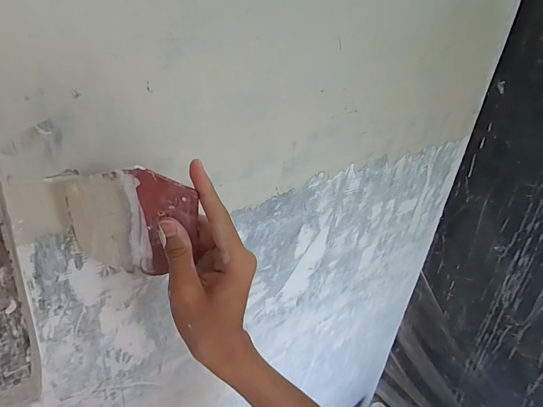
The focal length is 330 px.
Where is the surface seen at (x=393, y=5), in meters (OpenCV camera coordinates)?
(0.159, -0.258, 0.437)

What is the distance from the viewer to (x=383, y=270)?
740 millimetres

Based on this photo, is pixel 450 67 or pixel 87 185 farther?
pixel 450 67

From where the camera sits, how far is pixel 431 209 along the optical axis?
0.80 metres

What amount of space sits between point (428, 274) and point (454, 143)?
496 mm

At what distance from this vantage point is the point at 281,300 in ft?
1.74

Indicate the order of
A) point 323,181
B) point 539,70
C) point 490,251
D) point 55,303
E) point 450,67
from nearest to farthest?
point 55,303, point 323,181, point 450,67, point 539,70, point 490,251

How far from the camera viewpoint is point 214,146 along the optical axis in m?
0.34

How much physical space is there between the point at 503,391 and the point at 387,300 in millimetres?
549

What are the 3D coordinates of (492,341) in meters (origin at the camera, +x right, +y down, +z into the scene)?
(0.643, 0.401, 0.981)

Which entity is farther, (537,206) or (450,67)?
(537,206)

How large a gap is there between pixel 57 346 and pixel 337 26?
1.457 feet

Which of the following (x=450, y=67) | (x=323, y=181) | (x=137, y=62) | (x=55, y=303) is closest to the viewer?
(x=137, y=62)

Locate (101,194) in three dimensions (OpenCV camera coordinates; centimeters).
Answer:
(-12.2, -0.6, 23.9)

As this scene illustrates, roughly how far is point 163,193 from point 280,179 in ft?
0.67

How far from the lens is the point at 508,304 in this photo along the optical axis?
2.960 feet

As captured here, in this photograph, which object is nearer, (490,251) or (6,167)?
(6,167)

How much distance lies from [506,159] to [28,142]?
2.996 feet

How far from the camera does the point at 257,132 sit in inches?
14.74

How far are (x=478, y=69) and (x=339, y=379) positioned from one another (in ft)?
2.54

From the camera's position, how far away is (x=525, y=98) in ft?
2.41

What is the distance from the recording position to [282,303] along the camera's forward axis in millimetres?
537

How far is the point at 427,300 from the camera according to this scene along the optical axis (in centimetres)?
110.4
